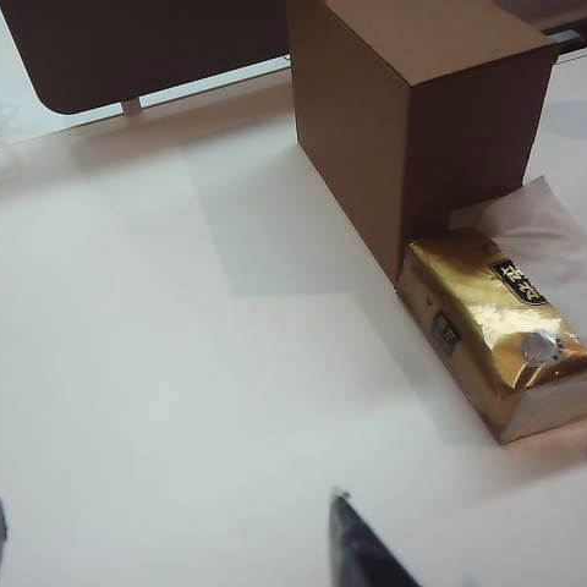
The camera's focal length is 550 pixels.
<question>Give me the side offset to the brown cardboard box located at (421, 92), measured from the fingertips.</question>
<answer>Maybe 12.1 centimeters right.</answer>
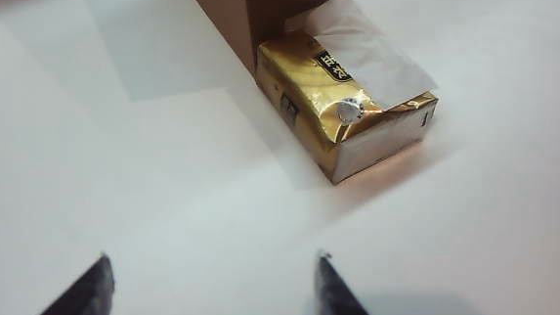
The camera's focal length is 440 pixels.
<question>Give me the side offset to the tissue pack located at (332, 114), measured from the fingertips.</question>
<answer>Maybe 6.8 centimeters right.</answer>
